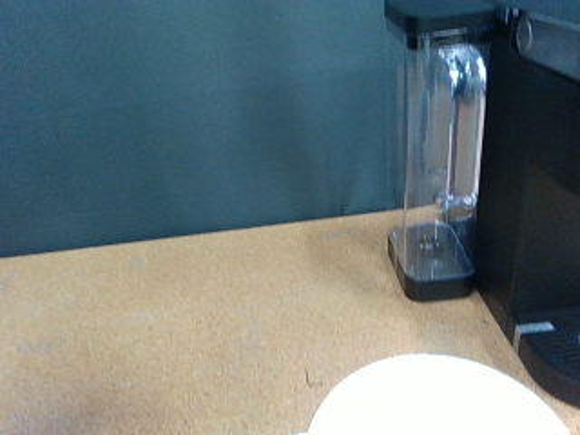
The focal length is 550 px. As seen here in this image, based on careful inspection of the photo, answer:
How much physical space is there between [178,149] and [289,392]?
0.370 m

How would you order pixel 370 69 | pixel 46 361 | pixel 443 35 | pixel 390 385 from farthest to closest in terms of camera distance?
pixel 370 69
pixel 46 361
pixel 443 35
pixel 390 385

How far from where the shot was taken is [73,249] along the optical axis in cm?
77.6

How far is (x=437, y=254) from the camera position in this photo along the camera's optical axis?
23.15 inches

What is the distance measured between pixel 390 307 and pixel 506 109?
241 millimetres

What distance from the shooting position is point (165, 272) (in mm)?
703

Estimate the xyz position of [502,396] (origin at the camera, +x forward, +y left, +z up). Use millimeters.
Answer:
(167, -61, -53)

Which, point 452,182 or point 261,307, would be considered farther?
point 261,307

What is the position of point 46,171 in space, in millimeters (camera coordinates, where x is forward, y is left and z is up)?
(729, 330, 60)

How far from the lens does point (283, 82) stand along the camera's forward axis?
0.714m

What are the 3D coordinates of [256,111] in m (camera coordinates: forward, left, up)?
(0.726, 0.056, 0.138)

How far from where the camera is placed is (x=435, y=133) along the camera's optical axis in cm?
49.2

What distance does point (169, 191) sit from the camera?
75.9 cm

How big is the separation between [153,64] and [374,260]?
1.198ft

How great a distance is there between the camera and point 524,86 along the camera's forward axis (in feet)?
1.464

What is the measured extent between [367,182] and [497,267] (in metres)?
0.277

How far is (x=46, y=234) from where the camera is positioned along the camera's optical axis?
2.515 feet

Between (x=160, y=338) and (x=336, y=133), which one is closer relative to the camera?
(x=160, y=338)

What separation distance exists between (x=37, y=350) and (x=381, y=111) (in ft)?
1.656

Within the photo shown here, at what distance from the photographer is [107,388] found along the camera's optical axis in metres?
0.536

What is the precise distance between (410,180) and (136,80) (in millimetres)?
371

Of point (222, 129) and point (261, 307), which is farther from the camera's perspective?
point (222, 129)

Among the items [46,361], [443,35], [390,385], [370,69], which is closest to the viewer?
[390,385]
